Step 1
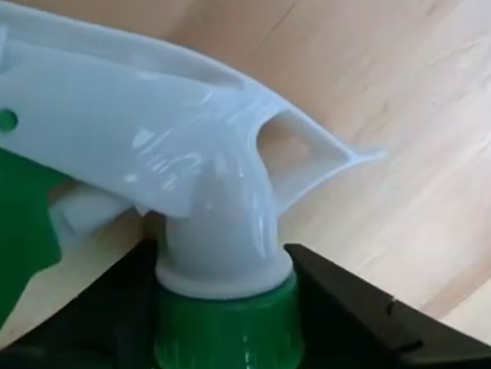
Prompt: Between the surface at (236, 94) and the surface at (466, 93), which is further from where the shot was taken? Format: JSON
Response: {"value": "surface at (466, 93)"}

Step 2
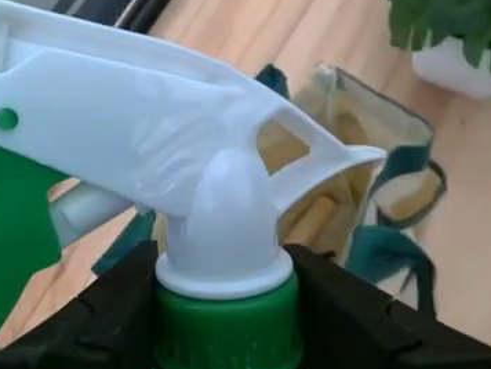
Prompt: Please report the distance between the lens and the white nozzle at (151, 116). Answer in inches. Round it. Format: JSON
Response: {"value_in": 3}

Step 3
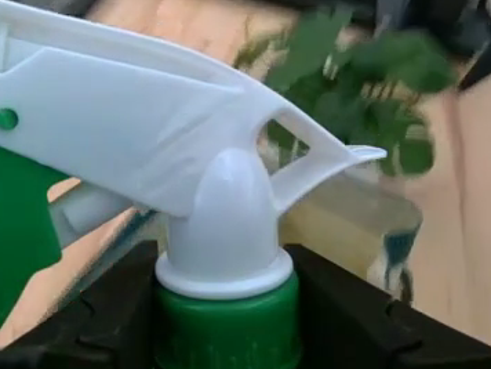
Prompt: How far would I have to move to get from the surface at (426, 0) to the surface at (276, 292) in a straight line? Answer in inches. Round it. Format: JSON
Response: {"value_in": 20}

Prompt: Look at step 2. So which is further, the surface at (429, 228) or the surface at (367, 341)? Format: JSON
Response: {"value": "surface at (429, 228)"}

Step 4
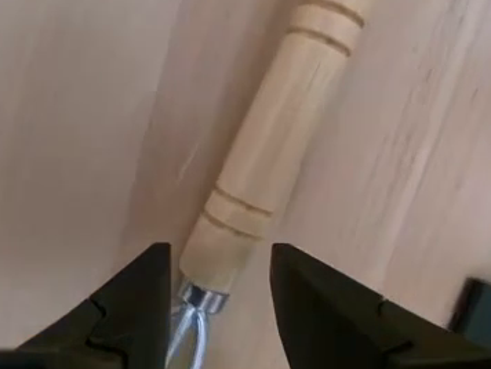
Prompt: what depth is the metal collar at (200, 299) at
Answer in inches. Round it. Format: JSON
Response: {"value_in": 5}

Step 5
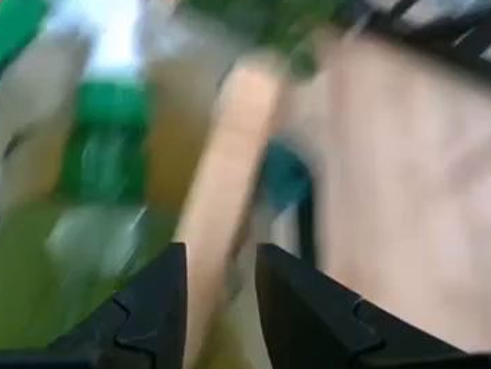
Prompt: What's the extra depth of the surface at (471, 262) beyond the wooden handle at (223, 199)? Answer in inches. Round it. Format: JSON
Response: {"value_in": 11}

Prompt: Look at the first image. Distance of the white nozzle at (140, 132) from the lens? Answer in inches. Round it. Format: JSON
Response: {"value_in": 3}

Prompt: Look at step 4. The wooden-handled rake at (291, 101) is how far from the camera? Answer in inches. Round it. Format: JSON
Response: {"value_in": 4}

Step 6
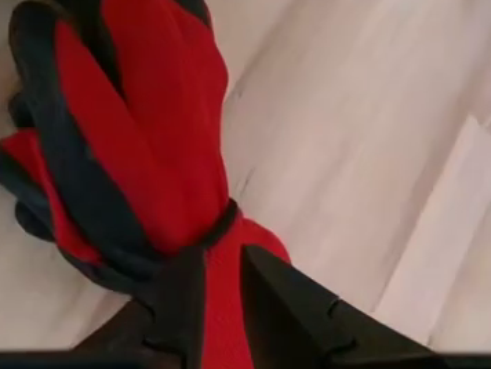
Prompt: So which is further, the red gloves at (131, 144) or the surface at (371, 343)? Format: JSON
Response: {"value": "red gloves at (131, 144)"}

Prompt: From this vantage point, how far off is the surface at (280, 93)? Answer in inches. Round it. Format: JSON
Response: {"value_in": 9}

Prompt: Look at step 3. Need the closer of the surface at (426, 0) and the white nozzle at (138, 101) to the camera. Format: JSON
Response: {"value": "white nozzle at (138, 101)"}

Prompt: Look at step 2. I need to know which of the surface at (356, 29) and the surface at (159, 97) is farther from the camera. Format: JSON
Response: {"value": "surface at (356, 29)"}

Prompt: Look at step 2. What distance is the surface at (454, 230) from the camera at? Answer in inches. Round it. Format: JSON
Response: {"value_in": 13}

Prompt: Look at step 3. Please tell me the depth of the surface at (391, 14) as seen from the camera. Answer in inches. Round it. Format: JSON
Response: {"value_in": 21}

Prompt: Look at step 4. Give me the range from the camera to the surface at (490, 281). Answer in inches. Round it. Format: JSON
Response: {"value_in": 7}

